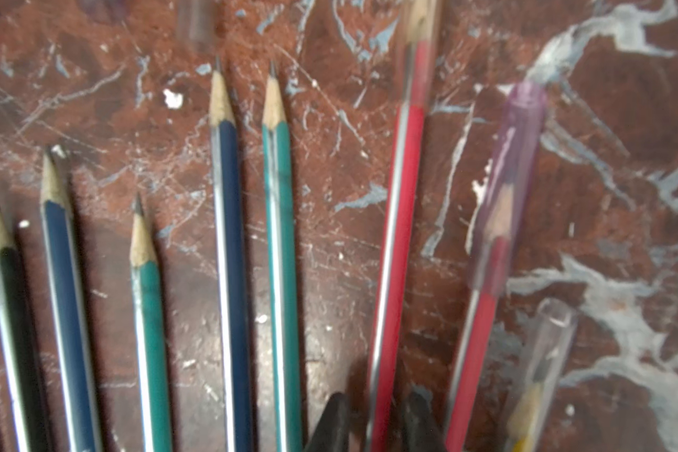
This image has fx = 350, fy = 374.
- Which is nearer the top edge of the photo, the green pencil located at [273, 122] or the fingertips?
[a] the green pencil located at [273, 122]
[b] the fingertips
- [a]
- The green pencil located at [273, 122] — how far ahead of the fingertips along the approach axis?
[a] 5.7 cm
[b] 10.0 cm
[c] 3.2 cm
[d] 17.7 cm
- [c]
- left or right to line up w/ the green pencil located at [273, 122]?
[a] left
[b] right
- [a]
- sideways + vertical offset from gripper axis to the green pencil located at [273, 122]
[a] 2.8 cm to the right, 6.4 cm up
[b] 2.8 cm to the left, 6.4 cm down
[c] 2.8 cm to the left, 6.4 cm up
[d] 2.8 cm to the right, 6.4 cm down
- [c]
